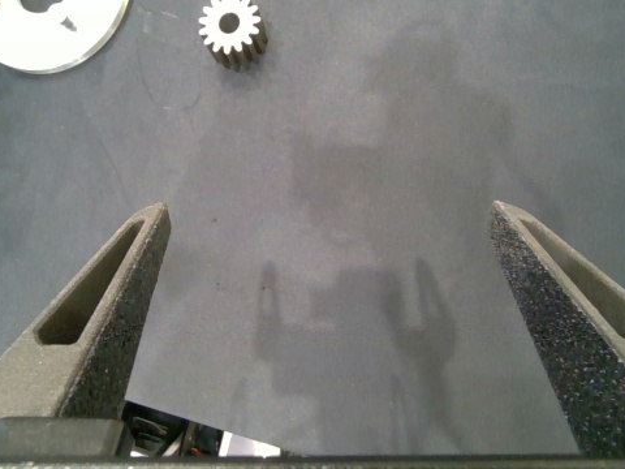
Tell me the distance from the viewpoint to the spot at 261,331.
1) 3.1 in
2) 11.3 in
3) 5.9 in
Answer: 2)
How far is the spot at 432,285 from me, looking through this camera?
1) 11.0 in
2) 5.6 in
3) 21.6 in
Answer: 1)
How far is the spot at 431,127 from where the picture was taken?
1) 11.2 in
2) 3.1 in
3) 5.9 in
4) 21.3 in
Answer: 1)
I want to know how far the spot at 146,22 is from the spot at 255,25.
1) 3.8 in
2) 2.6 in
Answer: 1)
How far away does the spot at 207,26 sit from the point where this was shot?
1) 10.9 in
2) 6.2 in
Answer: 1)
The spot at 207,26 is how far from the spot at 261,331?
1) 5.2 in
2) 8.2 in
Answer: 2)
